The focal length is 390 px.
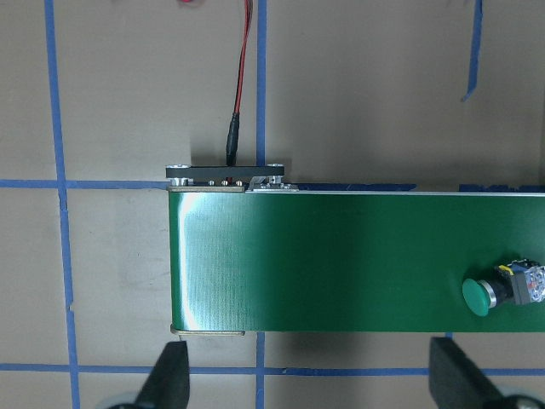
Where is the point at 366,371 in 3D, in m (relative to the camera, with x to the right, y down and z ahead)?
(0.118, 0.213, 0.509)

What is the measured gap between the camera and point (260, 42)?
1.471ft

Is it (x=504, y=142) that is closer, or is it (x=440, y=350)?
(x=440, y=350)

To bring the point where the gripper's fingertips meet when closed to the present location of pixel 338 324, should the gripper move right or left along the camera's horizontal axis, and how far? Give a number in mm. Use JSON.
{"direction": "right", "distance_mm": 55}

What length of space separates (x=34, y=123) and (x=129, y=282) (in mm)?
219

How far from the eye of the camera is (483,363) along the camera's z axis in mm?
508

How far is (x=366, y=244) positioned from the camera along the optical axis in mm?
409

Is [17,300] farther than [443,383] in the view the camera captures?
Yes

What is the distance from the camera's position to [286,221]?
15.99 inches

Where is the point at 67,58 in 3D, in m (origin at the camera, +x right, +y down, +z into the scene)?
(-0.237, -0.169, 0.451)

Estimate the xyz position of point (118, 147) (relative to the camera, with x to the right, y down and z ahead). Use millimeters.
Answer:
(-184, -69, 466)

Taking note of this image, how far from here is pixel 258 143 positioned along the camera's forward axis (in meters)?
0.465

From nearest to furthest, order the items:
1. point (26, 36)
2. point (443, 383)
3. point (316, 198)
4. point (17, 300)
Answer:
point (443, 383), point (316, 198), point (26, 36), point (17, 300)

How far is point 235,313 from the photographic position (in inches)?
16.47

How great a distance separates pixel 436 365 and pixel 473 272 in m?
0.315

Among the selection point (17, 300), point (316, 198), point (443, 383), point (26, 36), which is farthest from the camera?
point (17, 300)

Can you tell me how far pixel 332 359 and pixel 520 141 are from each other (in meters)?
0.351

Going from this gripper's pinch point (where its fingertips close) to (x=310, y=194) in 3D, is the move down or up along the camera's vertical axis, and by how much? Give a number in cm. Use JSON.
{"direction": "up", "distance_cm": 6.9}

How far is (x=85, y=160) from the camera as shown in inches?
18.44

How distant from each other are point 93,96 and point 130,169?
0.092 m

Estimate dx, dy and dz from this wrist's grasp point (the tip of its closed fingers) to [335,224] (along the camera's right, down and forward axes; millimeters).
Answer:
(50, -39, 246)

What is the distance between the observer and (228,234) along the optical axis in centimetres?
40.8

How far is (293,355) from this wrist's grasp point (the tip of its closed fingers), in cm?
37.1

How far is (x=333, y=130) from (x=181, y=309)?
263 mm

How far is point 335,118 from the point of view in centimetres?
46.1

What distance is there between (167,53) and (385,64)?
9.81 inches
